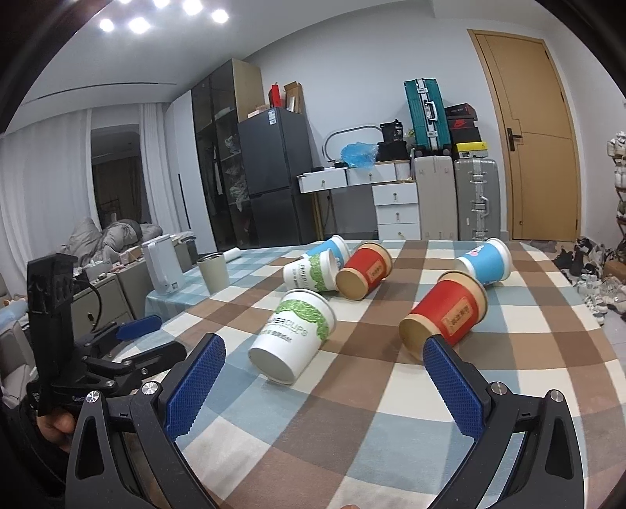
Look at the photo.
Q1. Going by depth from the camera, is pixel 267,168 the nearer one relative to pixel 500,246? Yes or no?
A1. No

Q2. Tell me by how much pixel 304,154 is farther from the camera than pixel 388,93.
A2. 0.53 m

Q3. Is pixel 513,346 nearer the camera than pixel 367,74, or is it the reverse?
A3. Pixel 513,346

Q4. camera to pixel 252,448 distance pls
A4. 0.15 m

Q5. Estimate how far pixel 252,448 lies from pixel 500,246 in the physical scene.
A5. 0.41 m

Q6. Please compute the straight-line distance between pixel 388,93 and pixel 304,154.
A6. 1.23 m

